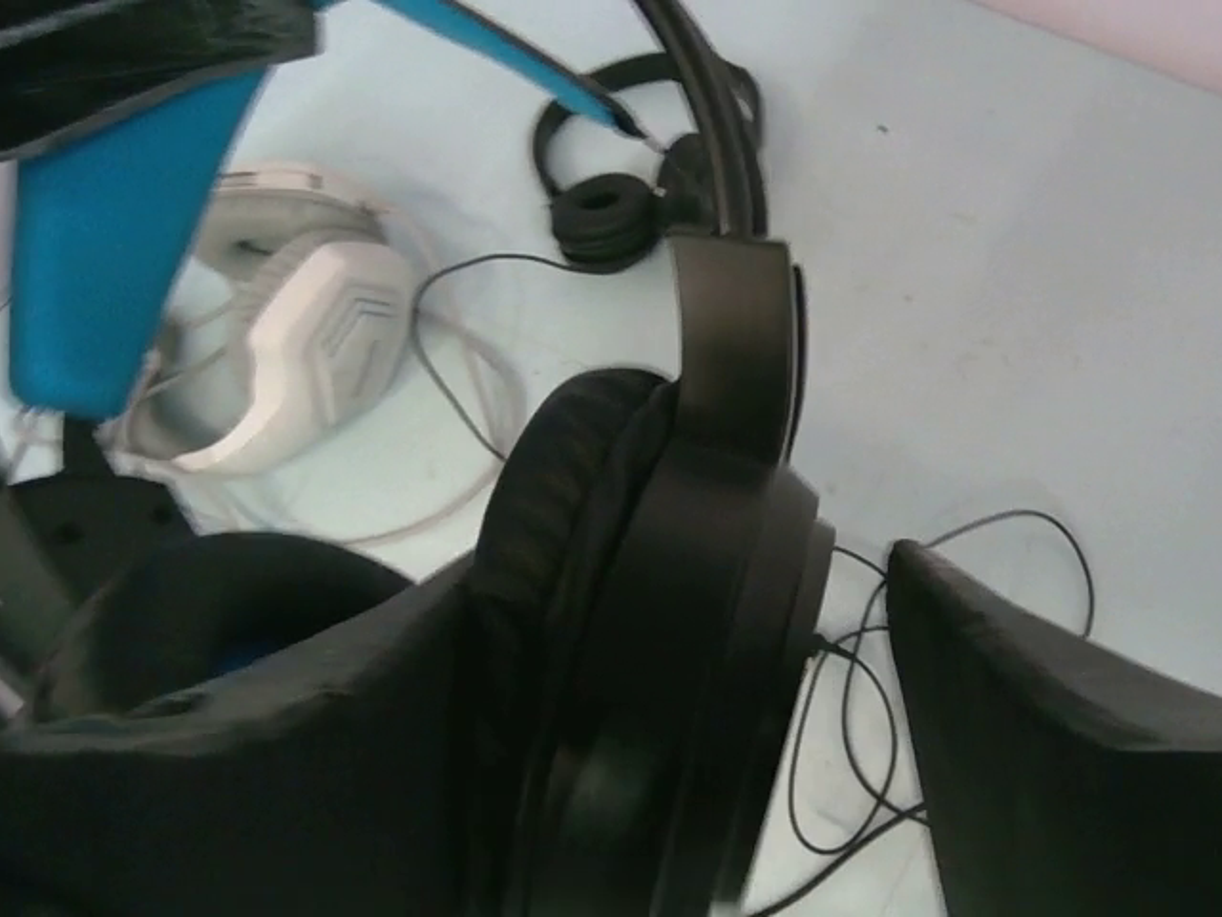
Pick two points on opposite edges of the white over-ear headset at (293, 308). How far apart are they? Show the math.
Real size ≈ 17.9 cm
Opposite edges: (229, 472), (344, 181)
Size in pixels = √((344 - 229)² + (472 - 181)²) = 313 px
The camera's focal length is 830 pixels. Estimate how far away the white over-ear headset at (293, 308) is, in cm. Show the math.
Depth = focal length · real size / size in pixels = 830 · 17.9 / 313 = 47.5 cm
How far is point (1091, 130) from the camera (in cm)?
54.8
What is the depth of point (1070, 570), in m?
0.441
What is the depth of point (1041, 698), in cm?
8.1
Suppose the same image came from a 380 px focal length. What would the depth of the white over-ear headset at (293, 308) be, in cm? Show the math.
Depth = focal length · real size / size in pixels = 380 · 17.9 / 313 = 21.7 cm
